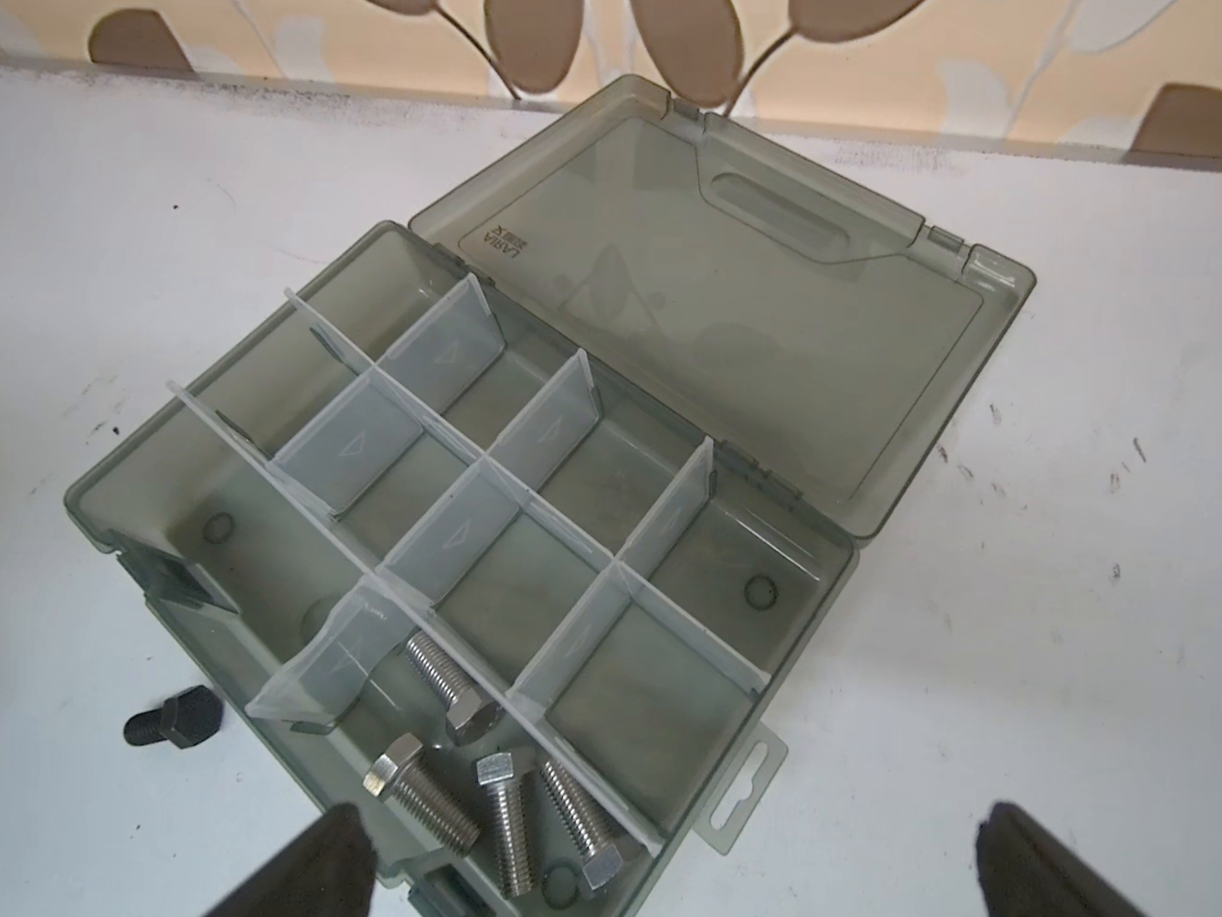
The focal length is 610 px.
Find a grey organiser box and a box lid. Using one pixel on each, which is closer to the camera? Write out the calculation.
Grey organiser box: pixel (565, 441), depth ≈ 30.9 cm
Box lid: pixel (809, 318), depth ≈ 35.0 cm
Comparison: 30.9 < 35.0
Closer: grey organiser box
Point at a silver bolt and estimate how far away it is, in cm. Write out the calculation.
Pixel: (400, 780)
Edge pixels: (382, 755), (475, 843)
Size in pixels = √((475 - 382)² + (843 - 755)²) = 128 px
Real size ≈ 4.9 cm
Depth = focal length · real size / size in pixels = 610 · 4.9 / 128 = 23.4 cm
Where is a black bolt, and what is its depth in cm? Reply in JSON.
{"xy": [187, 719], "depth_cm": 26.4}
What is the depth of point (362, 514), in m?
0.32
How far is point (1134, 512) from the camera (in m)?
0.30
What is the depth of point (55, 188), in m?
0.43
